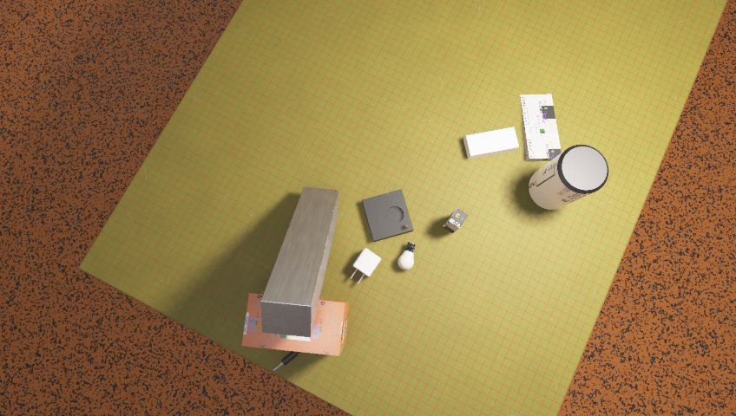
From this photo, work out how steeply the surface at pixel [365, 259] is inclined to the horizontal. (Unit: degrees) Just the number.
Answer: 1
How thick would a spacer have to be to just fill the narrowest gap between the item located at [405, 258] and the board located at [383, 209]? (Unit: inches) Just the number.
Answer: 0.6
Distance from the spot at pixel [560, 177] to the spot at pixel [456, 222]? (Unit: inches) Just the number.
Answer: 5.8
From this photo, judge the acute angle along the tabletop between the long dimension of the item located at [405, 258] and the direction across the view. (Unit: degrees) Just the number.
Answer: 71
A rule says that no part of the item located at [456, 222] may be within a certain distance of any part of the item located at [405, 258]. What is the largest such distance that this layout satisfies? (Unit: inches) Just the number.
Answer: 2.0
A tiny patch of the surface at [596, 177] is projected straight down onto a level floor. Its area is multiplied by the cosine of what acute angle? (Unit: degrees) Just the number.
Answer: 0
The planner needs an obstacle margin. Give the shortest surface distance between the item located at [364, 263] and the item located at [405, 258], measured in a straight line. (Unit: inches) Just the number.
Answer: 1.0
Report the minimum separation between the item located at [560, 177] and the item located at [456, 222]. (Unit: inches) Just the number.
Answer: 4.5
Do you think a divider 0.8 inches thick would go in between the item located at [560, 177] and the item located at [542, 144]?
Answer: no
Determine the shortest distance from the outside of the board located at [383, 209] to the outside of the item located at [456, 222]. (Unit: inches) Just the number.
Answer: 1.8
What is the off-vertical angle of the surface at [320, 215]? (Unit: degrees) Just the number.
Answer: 41
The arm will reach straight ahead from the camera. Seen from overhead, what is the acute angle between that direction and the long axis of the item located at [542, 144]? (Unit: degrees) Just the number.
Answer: 2
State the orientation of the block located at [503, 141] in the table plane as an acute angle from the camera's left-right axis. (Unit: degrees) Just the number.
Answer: 11
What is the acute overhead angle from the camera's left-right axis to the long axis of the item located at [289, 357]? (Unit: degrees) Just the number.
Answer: 38
